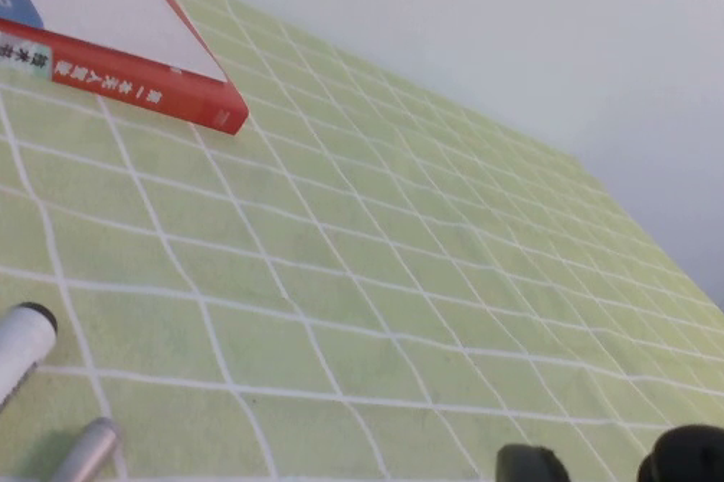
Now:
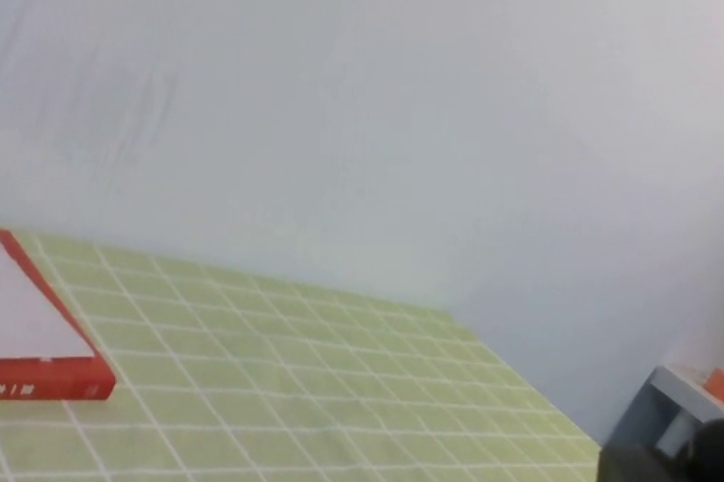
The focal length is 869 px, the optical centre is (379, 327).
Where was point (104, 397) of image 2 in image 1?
[232, 132]
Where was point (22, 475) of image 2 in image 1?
[146, 176]
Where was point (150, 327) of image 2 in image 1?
[278, 84]
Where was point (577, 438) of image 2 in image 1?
[706, 304]
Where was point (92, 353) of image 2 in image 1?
[224, 78]
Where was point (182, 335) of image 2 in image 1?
[310, 101]
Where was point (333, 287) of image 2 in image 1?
[461, 103]
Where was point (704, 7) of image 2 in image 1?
out of view
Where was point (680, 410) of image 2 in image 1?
out of view
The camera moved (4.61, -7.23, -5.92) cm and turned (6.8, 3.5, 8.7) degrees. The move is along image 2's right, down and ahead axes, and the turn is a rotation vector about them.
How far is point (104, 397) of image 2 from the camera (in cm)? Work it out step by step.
Match in image 1: (232, 132)
Lens distortion: small
With the camera's turn undone = (232, 132) rotated by (-6.8, -3.5, -8.7) degrees = (160, 264)
Disparity in y = 264 - 397 = -133 px
Pixels from centre = 264 - 327 = -63 px
Depth = (focal length * move down - pixels from centre * move ahead) / disparity = (869 * (-7.23) - (-63) * (-5.92)) / (-133) = (-6282.87 - 372.96) / (-133) = -6655.83 / (-133) = 50.0 cm
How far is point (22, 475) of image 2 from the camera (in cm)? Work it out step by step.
Match in image 1: (146, 176)
Lens distortion: small
With the camera's turn undone = (146, 176) rotated by (-6.8, -3.5, -8.7) degrees = (79, 319)
Disparity in y = 319 - 475 = -156 px
Pixels from centre = 319 - 327 = -8 px
Depth = (focal length * move down - pixels from centre * move ahead) / disparity = (869 * (-7.23) - (-8) * (-5.92)) / (-156) = (-6282.87 - 47.36) / (-156) = -6330.23 / (-156) = 40.6 cm
